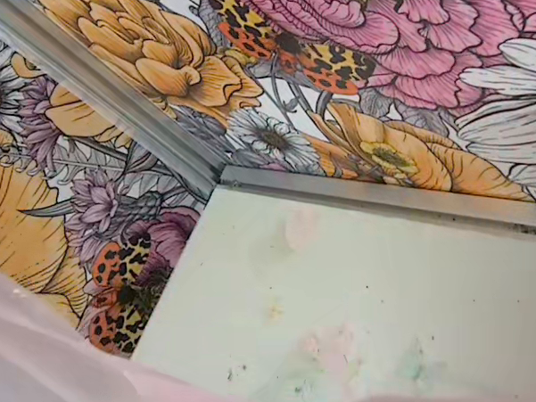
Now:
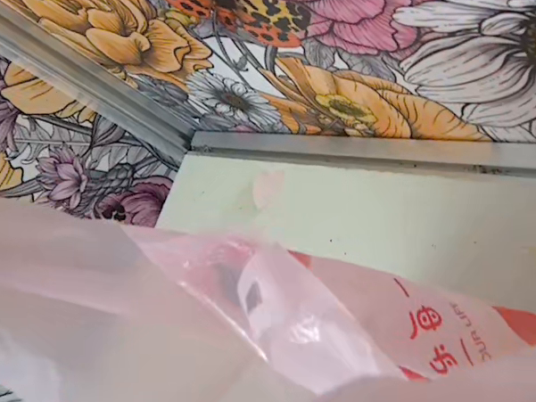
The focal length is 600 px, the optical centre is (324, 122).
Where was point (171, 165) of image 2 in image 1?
[199, 197]
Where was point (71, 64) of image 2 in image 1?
[114, 90]
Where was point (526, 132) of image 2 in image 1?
out of view
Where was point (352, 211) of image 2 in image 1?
[390, 259]
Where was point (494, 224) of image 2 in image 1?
out of view
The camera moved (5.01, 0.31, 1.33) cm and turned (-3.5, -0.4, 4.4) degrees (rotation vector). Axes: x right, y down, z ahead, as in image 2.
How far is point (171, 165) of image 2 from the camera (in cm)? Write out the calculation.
In image 1: (199, 197)
Lens distortion: small, but non-square pixels can throw off triangulation
Estimated depth ≈ 89.5 cm
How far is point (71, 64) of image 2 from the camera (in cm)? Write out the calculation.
In image 1: (114, 90)
Lens distortion: small
With the camera's turn undone = (114, 90) rotated by (3.5, 0.4, -4.4) degrees = (115, 69)
Disparity in x = 115 - 71 = 44 px
Pixels from centre = 115 - 324 = -209 px
Depth = (focal length · move right - pixels from centre · move ahead) / disparity = (600 · 5.01 - (-209) · 1.33) / 44 = (3006 - (-277.97)) / 44 = 3283.97 / 44 = 74.6 cm
